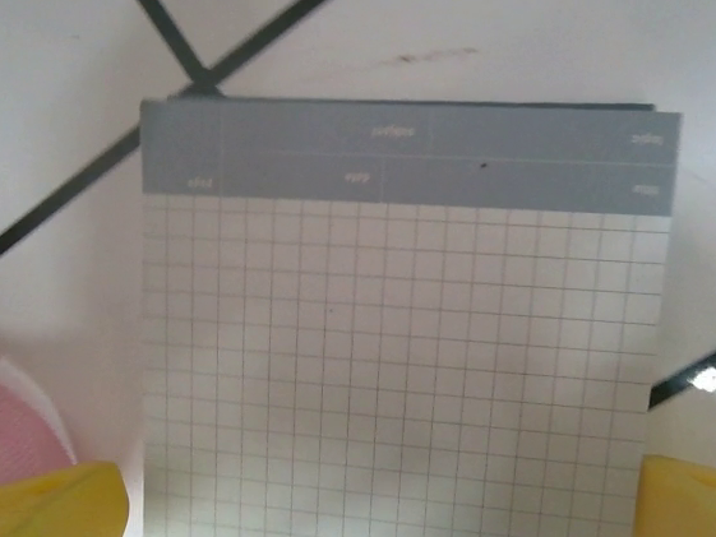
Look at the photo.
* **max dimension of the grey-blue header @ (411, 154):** 94mm.
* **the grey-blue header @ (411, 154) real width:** 18mm.
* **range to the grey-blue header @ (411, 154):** 90mm.
